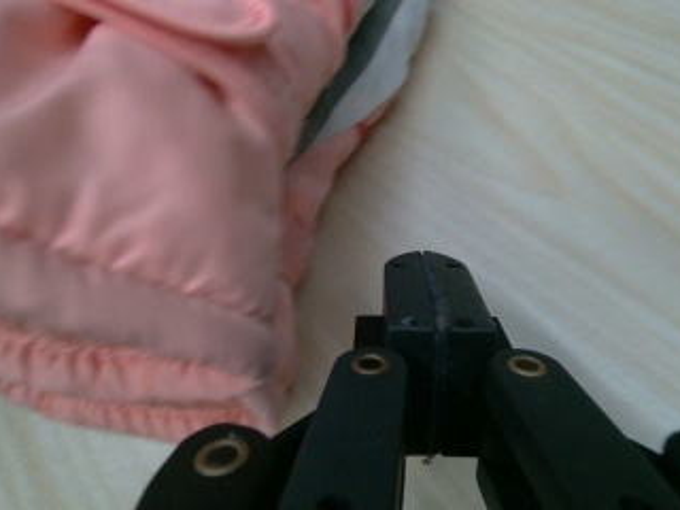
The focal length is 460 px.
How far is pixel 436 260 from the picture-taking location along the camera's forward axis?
0.102 meters

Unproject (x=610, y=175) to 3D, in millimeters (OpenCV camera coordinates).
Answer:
(86, -25, 140)

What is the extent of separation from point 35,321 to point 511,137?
5.58 inches

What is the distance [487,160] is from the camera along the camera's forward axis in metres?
0.152

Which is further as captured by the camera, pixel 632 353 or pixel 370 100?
pixel 370 100

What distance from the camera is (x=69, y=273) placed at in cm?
8.5

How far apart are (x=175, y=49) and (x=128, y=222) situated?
34 millimetres

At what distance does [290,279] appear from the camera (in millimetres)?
145

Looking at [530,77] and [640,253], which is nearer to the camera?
[640,253]

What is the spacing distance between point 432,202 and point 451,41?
7.4 centimetres

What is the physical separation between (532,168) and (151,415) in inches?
5.10

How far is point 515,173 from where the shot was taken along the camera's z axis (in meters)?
0.148

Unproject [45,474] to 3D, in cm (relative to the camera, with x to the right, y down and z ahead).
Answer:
(-8.4, 6.3, 13.9)

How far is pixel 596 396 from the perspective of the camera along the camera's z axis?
4.53 inches

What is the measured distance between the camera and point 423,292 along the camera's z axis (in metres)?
0.086

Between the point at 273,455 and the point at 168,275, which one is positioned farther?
the point at 168,275

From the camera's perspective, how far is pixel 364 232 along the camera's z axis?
150 mm
